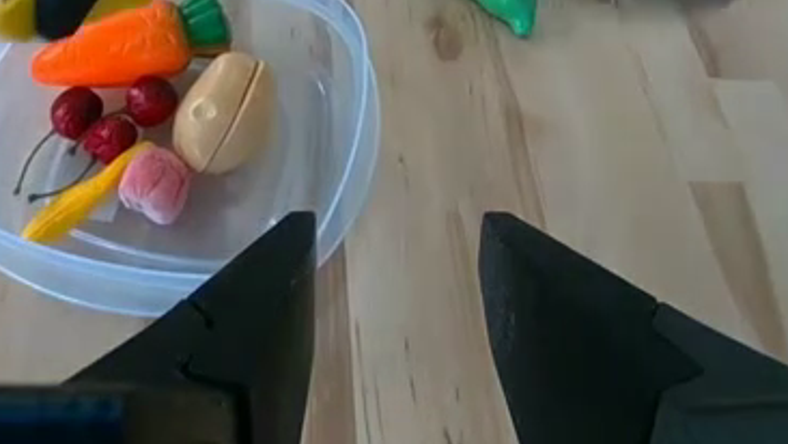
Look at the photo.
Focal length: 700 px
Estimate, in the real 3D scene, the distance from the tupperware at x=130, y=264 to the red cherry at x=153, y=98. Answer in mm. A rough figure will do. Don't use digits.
Seventy-five millimetres.

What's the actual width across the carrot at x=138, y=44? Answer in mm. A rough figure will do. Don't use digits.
Thirty-one millimetres.

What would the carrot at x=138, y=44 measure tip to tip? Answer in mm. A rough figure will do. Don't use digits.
Ninety millimetres.

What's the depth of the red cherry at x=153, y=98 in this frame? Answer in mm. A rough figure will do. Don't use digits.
Three hundred seventeen millimetres.

